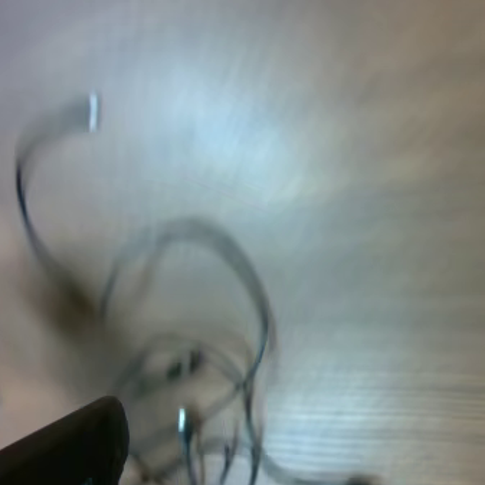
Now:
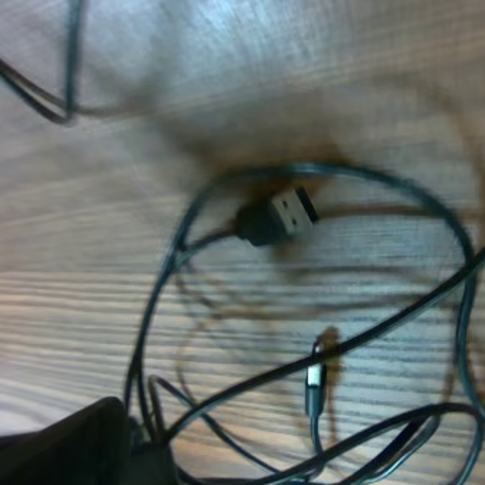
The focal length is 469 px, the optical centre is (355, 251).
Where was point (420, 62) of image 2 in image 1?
[215, 317]
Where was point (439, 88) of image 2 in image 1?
[222, 326]
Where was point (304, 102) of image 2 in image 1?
[180, 325]
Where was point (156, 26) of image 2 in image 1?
[131, 292]
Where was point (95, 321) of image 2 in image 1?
hidden
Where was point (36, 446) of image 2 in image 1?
on the gripper
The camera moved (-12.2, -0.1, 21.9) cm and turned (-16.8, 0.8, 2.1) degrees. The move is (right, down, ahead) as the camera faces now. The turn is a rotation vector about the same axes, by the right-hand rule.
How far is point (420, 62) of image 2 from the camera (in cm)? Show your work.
Match in image 1: (215, 317)
Lens distortion: small
Corrected for the turn = (215, 317) rotated by (16.8, -0.8, -2.1) degrees = (208, 184)
Shift in x = 208 - 420 = -212 px
Pixels from centre = 208 - 355 = -147 px
Depth = (focal length * move right - pixels from centre * move ahead) / shift = (469 * (-12.2) - (-147) * 21.9) / (-212) = (-5721.8 - (-3219.3)) / (-212) = -2502.5 / (-212) = 11.8 cm
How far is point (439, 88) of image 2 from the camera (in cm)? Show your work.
Match in image 1: (222, 326)
Lens distortion: small
Corrected for the turn = (222, 326) rotated by (16.8, -0.8, -2.1) degrees = (216, 192)
Shift in x = 216 - 439 = -223 px
Pixels from centre = 216 - 355 = -139 px
Depth = (focal length * move right - pixels from centre * move ahead) / shift = (469 * (-12.2) - (-139) * 21.9) / (-223) = (-5721.8 - (-3044.1)) / (-223) = -2677.7 / (-223) = 12.0 cm
